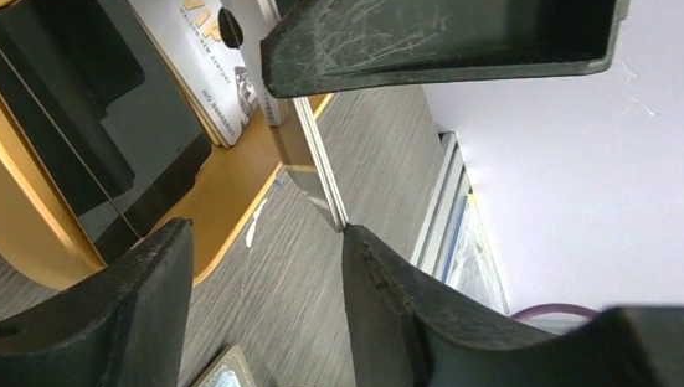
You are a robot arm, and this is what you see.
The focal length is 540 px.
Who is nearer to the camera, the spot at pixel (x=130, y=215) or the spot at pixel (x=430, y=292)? The spot at pixel (x=430, y=292).
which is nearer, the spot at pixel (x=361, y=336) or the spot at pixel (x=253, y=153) The spot at pixel (x=361, y=336).
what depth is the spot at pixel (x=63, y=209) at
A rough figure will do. 6 in.
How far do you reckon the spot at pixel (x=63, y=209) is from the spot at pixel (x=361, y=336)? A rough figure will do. 4 in.
